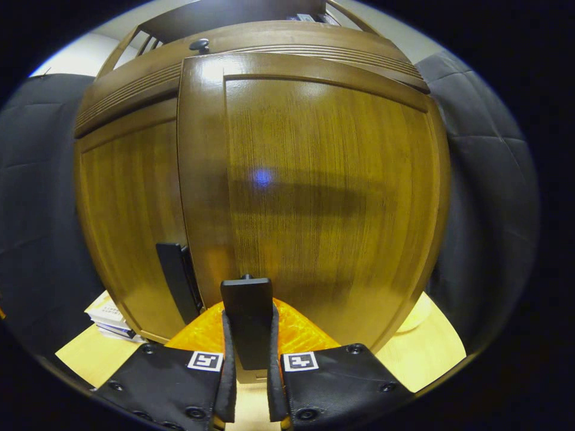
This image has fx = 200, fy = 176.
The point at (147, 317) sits 25.2 cm from the camera.
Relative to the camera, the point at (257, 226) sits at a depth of 15.3 cm.
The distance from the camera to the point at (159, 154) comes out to 16.6 cm.
